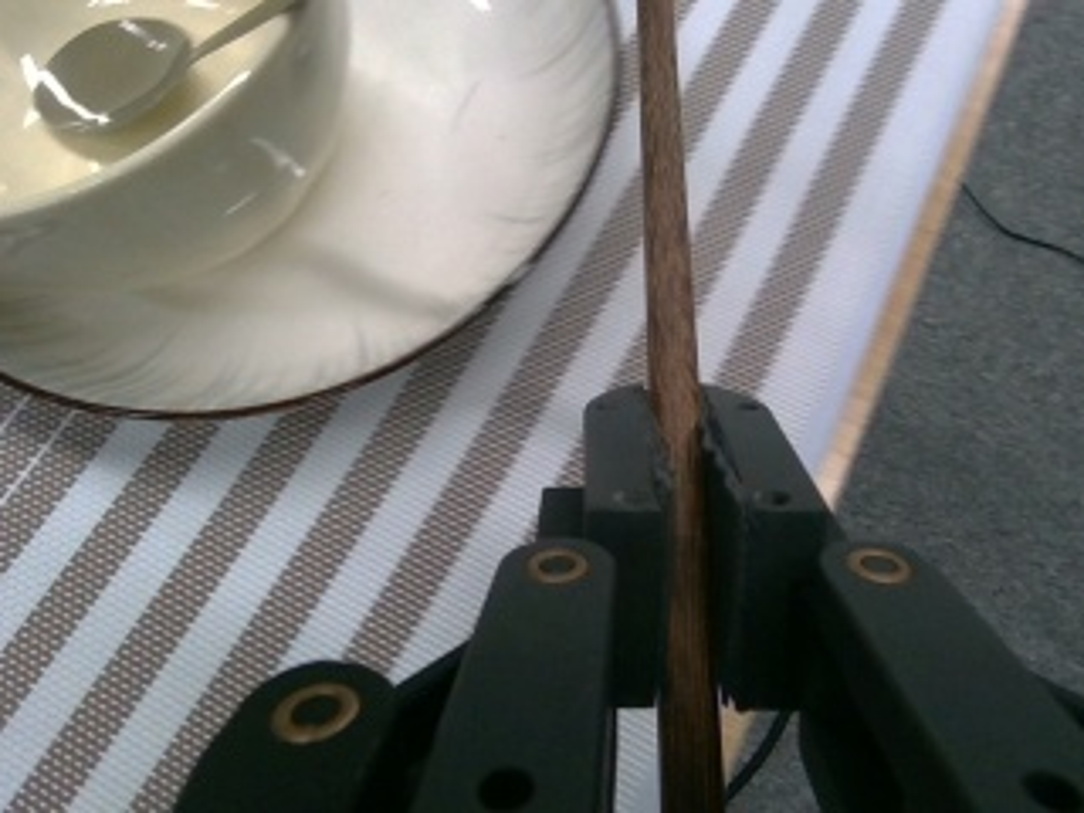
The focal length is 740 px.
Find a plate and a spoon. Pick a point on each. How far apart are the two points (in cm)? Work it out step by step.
Plate: at (438, 201), depth: about 19.2 cm
Spoon: at (110, 76), depth: about 17.7 cm
Gap in the image plane: about 8.1 cm
Depth gap = 19.2 - 17.7 = 1.5 cm
Total distance = sqrt(gap in the image plane^2 + depth gap^2) = sqrt(8.1^2 + 1.5^2) = 8.2 cm
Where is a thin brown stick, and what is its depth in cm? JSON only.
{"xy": [689, 719], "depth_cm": 8.2}
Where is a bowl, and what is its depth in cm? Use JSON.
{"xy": [28, 208], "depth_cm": 11.6}
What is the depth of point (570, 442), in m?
0.182
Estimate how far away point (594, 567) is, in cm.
7.1
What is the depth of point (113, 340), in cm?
17.4
